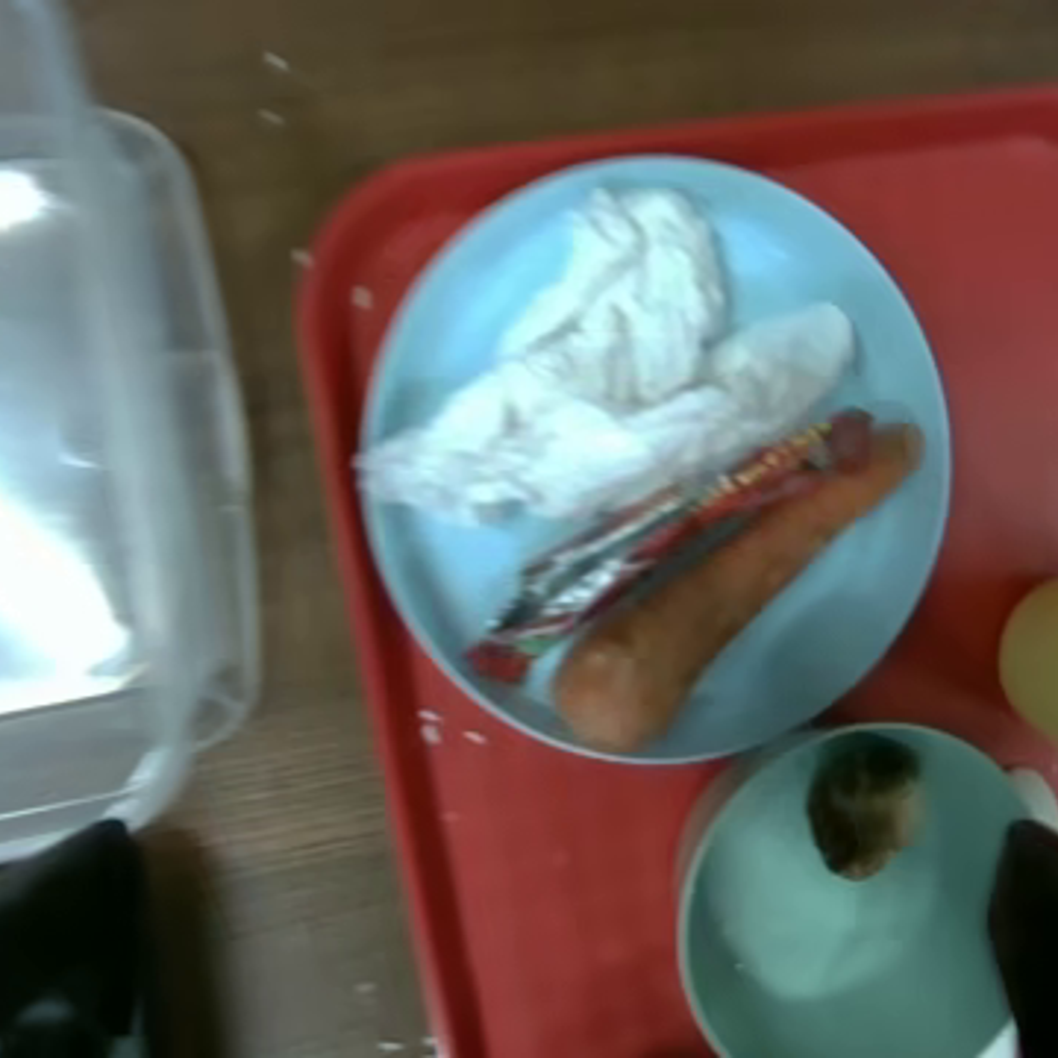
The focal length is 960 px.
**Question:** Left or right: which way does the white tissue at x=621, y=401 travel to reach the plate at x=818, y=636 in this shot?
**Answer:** Right.

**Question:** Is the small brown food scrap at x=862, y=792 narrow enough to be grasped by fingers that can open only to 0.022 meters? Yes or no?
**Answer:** No.

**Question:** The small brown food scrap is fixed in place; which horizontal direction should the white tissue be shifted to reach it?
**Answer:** Right.

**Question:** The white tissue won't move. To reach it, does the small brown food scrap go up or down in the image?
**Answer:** Up.

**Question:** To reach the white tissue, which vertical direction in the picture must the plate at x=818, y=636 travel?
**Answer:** Up.

